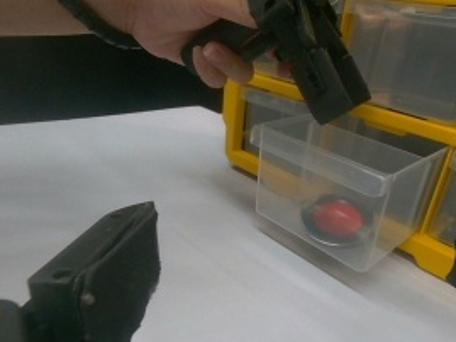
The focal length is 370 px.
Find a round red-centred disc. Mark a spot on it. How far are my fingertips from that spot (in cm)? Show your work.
Where the fingertips would meet: pixel (298, 224), depth ≈ 11.2 cm
Round red-centred disc: pixel (338, 215), depth ≈ 26.7 cm
Ahead = object depth - fingertip depth = 26.7 - 11.2 = 15.5 cm
Right of the fingertips ≈ 4.1 cm
Down from the fingertips ≈ 0.3 cm
Distance = √(ahead² + right² + down²) = √(15.5² + 4.1² + 0.3²) = 16.0 cm
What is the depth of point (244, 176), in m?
0.45
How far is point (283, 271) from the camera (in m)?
0.30
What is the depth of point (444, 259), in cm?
30.2
